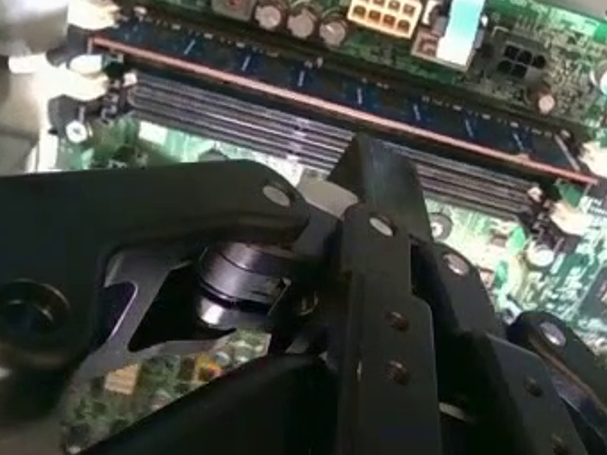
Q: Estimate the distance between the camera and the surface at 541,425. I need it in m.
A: about 0.083 metres
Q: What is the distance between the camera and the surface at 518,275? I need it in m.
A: about 0.243 metres
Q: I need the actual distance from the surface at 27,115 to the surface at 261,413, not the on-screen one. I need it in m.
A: about 0.186 metres
